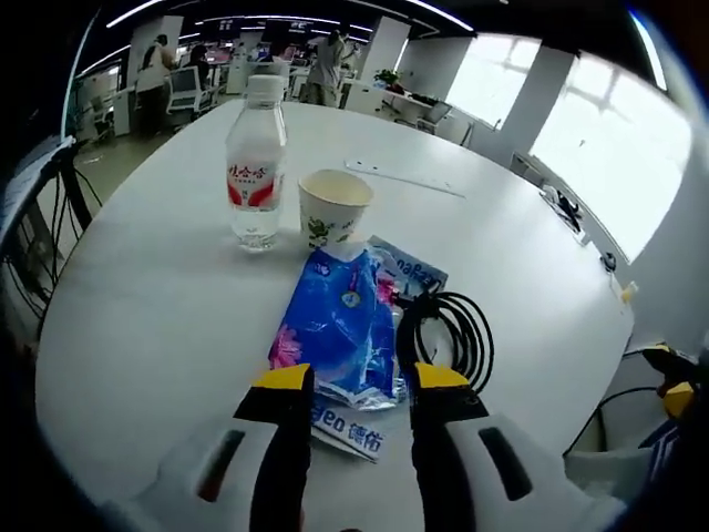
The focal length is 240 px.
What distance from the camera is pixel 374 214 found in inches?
13.69

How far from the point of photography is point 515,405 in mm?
192

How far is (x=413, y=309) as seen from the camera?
8.47 inches

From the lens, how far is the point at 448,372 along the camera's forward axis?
85 mm

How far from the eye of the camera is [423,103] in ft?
8.961

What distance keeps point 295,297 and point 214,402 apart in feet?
0.377

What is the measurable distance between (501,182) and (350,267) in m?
0.889

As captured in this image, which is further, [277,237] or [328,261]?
[277,237]

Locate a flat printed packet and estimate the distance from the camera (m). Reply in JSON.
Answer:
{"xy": [352, 425], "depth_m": 0.142}

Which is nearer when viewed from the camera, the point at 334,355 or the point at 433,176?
the point at 334,355

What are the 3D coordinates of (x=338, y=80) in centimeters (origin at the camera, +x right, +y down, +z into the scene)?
(-26.6, -210.2, 206.5)

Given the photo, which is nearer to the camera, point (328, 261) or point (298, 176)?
point (328, 261)

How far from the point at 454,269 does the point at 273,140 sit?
0.916 ft

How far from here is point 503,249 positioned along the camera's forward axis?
0.408 meters

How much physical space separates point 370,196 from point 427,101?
12.019 feet

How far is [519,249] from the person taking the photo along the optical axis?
0.436 metres

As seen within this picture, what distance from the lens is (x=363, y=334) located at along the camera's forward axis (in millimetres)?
169

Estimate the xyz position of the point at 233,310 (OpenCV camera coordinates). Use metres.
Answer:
(-0.118, 0.043, 0.188)
